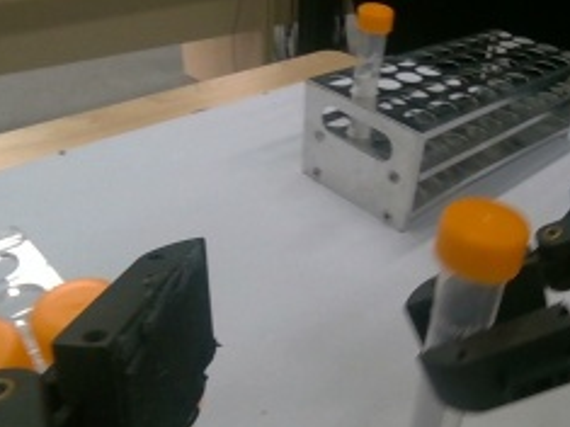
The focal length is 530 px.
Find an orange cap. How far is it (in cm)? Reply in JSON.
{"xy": [486, 231], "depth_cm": 11.9}
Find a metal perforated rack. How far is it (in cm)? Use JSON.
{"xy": [481, 93], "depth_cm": 36.2}
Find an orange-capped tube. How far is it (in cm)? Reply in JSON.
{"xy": [66, 299], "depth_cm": 11.8}
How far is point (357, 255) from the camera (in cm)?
33.4
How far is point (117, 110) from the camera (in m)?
0.51
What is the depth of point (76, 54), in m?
1.44
